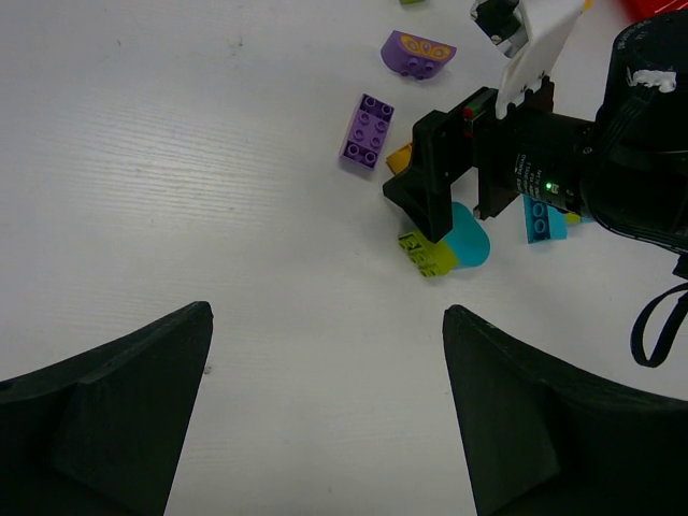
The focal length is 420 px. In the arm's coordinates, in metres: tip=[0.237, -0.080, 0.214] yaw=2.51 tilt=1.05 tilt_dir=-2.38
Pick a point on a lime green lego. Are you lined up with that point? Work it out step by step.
Lime green lego: at (433, 258)
Going straight down, the gripper lands at: (258, 317)
Error right in the image ≈ 0.139 m
Error up in the image ≈ 0.050 m
Image right, in the arm's axes = (cos(yaw), sin(yaw)) = (cos(2.51), sin(2.51)) = (-0.807, 0.590)
Image up, in the arm's axes = (-sin(yaw), cos(yaw)) = (-0.590, -0.807)
Move = error right * image right + error up * image up = 0.139 * (-0.807, 0.590) + 0.050 * (-0.590, -0.807) = (-0.142, 0.042) m
New position = tip + move = (0.237, -0.080) + (-0.142, 0.042) = (0.095, -0.038) m
Distance to move = sqrt((-0.142)^2 + 0.042^2) = 0.148 m
Lined up (within 0.02 m)? 0.148 >= 0.02, so no
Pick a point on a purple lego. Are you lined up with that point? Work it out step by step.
Purple lego: at (410, 54)
Going straight down, the gripper lands at: (258, 317)
Error right in the image ≈ 0.119 m
Error up in the image ≈ 0.231 m
Image right, in the arm's axes = (cos(yaw), sin(yaw)) = (cos(2.51), sin(2.51)) = (-0.807, 0.590)
Image up, in the arm's axes = (-sin(yaw), cos(yaw)) = (-0.590, -0.807)
Move = error right * image right + error up * image up = 0.119 * (-0.807, 0.590) + 0.231 * (-0.590, -0.807) = (-0.232, -0.116) m
New position = tip + move = (0.237, -0.080) + (-0.232, -0.116) = (0.005, -0.196) m
Distance to move = sqrt((-0.232)^2 + (-0.116)^2) = 0.259 m
Lined up (within 0.02 m)? 0.259 >= 0.02, so no
